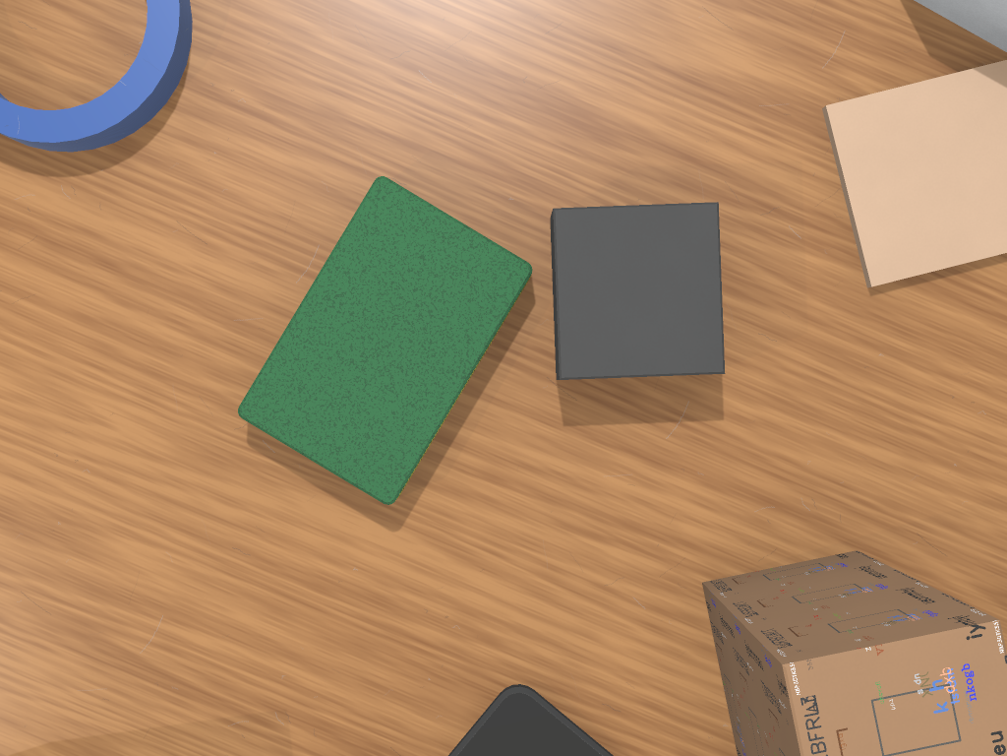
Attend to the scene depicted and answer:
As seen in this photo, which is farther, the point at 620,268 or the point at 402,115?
the point at 402,115

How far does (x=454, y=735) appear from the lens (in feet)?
1.987

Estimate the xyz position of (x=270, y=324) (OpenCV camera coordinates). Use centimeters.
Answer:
(-9.3, -2.2, 60.6)

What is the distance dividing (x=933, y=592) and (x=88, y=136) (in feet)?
1.158

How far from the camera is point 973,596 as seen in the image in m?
0.606

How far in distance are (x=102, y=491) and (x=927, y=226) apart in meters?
0.346

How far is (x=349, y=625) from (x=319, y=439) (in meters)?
0.080

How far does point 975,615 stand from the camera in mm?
443

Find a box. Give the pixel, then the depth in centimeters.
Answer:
(637, 290), 56.8 centimeters

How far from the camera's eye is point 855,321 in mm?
606

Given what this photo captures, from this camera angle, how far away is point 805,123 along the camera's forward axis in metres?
0.606

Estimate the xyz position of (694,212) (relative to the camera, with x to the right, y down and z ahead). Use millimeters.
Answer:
(72, -62, 568)

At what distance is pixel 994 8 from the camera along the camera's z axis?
570mm

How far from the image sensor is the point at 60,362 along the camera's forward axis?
606 millimetres

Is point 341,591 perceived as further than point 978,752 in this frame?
Yes

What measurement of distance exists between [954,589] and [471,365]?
214mm

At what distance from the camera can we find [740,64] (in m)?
0.606

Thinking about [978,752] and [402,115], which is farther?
[402,115]
